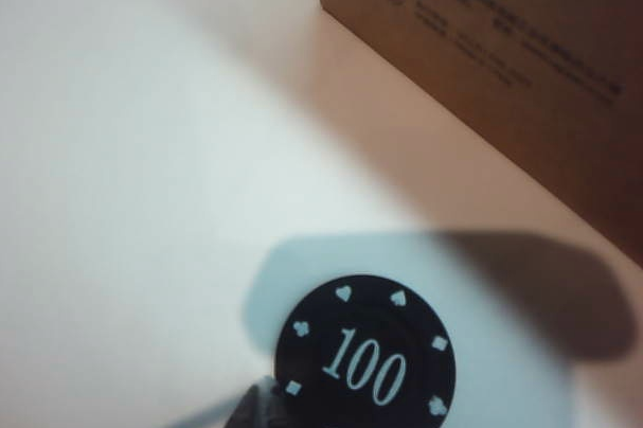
Report the vector from the camera to the black chip as three numbers in millimeters, with axes x right, y down, z forward. (12, 34, 103)
